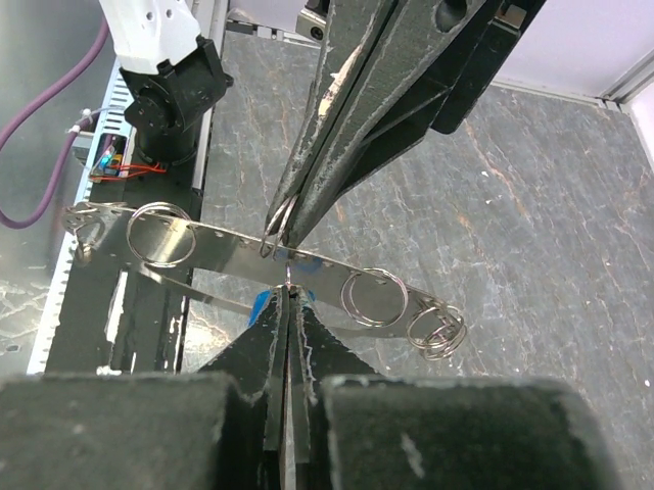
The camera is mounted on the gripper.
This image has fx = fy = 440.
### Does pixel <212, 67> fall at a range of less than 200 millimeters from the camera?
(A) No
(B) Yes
(A) No

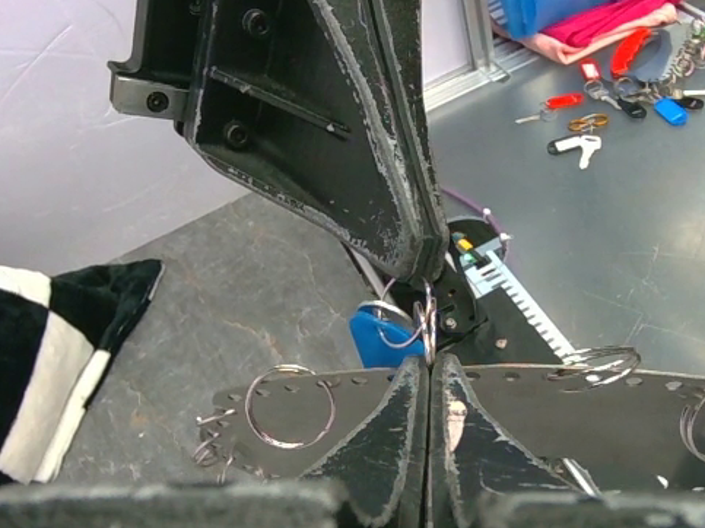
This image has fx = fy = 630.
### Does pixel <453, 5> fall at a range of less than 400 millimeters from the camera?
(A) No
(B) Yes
(A) No

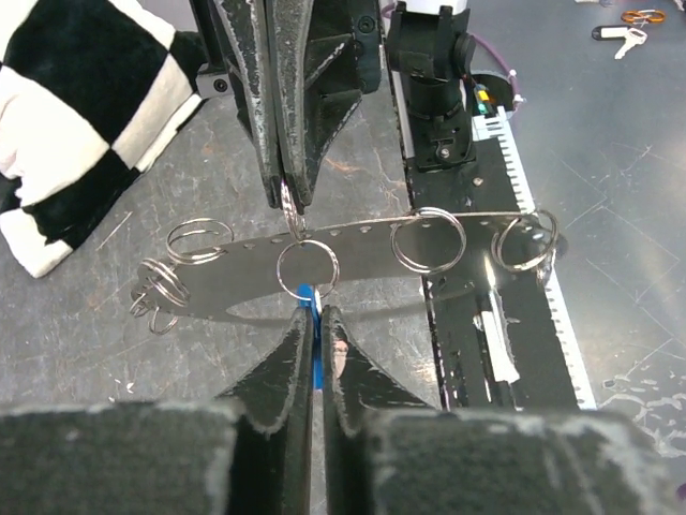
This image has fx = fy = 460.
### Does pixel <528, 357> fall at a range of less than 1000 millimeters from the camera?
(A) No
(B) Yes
(B) Yes

